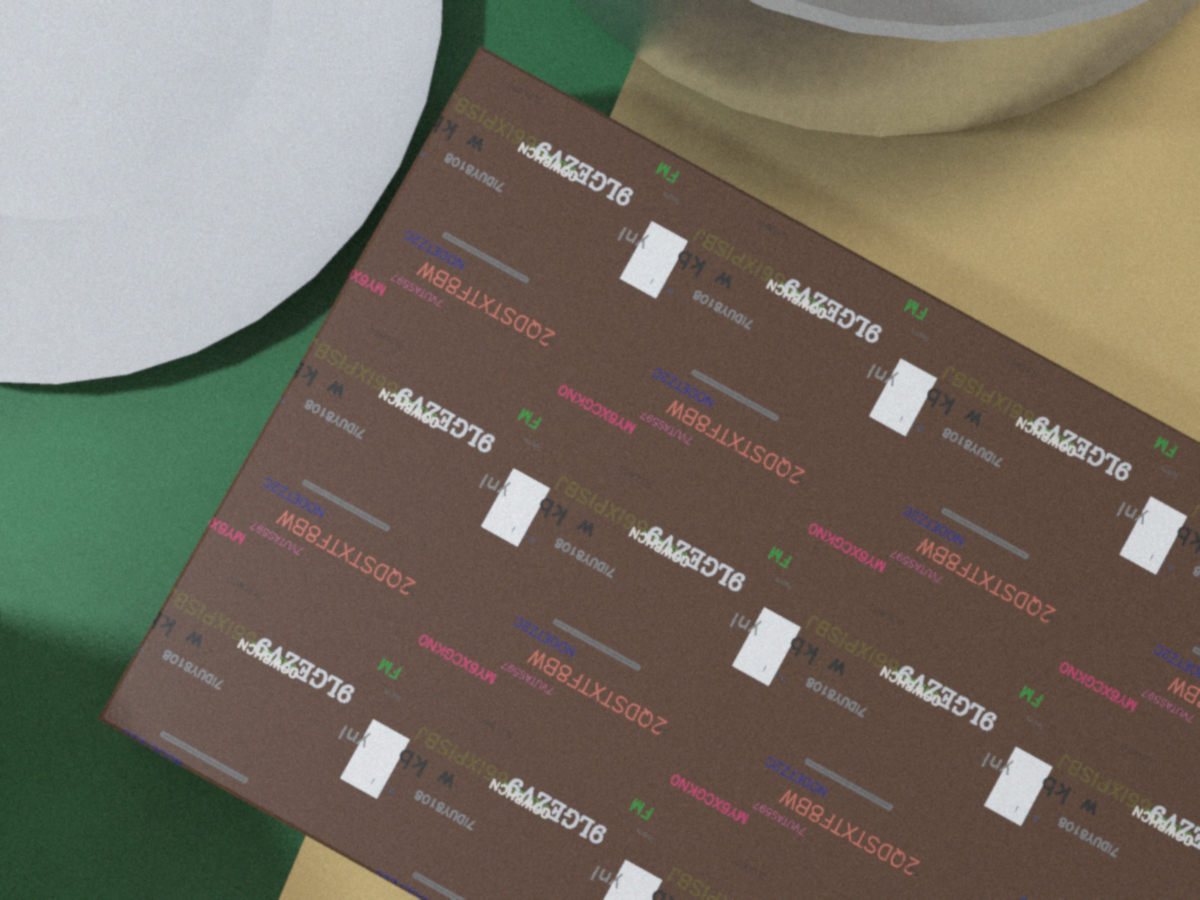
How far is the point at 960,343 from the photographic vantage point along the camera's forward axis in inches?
28.98

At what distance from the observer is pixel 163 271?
78.4 cm

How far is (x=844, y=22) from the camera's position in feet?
2.25

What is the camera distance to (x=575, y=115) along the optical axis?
0.74 meters

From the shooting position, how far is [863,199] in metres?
0.80

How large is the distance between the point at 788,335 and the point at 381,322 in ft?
0.28

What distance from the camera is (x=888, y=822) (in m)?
0.73

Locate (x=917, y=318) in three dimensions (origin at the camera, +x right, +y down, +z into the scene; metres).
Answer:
(0.066, -0.027, 0.736)

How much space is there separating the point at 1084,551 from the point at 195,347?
0.649 ft

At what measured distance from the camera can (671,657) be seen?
728 millimetres

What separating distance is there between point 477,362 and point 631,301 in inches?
1.35

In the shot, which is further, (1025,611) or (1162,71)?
(1162,71)

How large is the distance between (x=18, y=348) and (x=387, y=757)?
0.13 meters

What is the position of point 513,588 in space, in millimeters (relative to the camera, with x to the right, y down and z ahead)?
(-18, 28, 729)

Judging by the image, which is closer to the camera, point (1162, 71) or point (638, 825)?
point (638, 825)

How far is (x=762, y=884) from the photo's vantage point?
72.4cm

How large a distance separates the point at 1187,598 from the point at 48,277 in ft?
0.84

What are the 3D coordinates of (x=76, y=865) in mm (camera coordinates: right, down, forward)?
(-115, 91, 782)

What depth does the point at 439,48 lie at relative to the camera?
2.631 feet

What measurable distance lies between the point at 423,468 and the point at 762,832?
0.10 m

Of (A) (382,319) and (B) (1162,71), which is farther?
(B) (1162,71)
